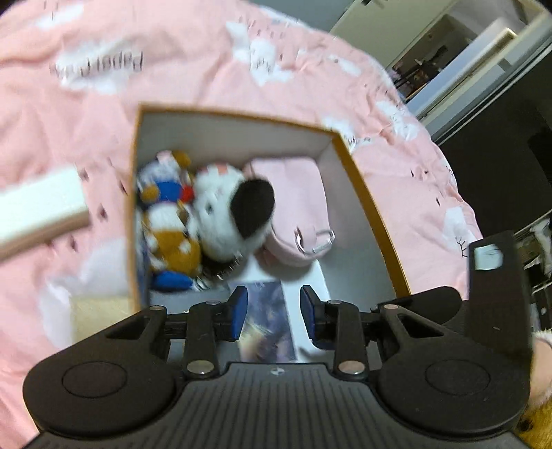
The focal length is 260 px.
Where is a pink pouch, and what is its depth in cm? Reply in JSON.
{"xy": [302, 236], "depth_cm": 26.1}
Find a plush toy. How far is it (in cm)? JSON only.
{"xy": [233, 206], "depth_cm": 20.3}
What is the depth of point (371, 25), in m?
1.511
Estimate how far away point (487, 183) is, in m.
1.369
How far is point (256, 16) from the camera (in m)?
0.634
